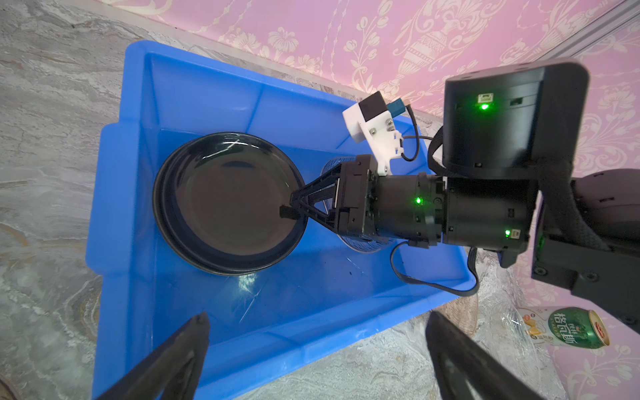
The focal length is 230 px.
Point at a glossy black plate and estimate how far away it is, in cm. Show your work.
Location: (225, 204)
Opposite edges: (222, 132), (236, 275)
Apparent size = √((236 - 222)² + (275 - 132)²) = 144 px
True size ≈ 14.4 cm
Depth = focal length × true size / apparent size = 230 × 14.4 / 144 = 23.0 cm
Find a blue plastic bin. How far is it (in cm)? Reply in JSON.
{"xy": [114, 214], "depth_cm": 13.1}
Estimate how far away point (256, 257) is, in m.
0.22
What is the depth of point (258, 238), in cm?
23.4
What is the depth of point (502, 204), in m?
0.15
